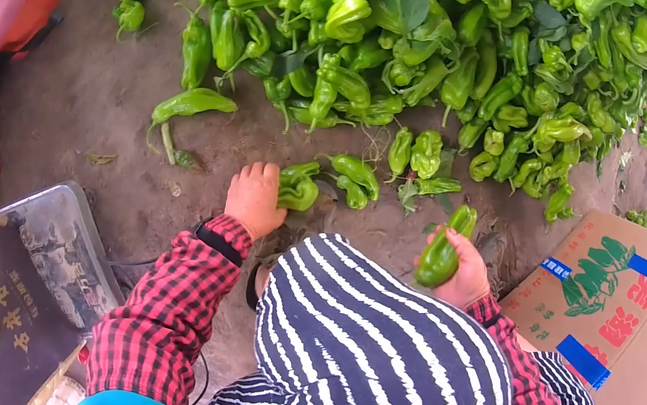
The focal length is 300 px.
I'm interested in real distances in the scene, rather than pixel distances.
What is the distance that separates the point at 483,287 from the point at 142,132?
21.51 inches

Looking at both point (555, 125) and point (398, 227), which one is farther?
point (398, 227)

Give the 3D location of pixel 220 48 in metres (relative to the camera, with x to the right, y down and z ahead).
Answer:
(-0.147, -0.223, 0.375)

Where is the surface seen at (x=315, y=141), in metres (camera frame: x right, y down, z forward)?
(-0.014, -0.105, 0.509)

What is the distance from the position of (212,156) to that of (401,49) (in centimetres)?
32.9

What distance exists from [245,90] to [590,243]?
868 millimetres

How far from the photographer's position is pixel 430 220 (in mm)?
566

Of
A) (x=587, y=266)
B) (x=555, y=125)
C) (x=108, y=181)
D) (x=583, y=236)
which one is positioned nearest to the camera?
(x=555, y=125)

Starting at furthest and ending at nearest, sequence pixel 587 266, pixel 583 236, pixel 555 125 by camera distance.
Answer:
1. pixel 583 236
2. pixel 587 266
3. pixel 555 125

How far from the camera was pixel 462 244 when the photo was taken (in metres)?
0.328

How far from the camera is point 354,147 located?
0.514 m

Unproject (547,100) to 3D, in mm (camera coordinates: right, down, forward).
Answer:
(386, -174, 386)

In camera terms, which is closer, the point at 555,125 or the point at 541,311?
the point at 555,125

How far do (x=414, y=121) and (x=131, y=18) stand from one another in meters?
0.522

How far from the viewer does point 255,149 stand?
1.556 feet

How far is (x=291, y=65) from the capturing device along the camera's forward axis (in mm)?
416

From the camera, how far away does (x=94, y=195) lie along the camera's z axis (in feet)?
1.442

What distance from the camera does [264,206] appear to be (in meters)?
0.397

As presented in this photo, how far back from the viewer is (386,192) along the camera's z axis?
54.1 centimetres

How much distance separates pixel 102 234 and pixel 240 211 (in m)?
0.327

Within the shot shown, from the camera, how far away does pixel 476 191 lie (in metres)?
0.579

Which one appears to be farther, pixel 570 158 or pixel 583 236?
pixel 583 236

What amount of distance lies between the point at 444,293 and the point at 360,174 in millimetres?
235
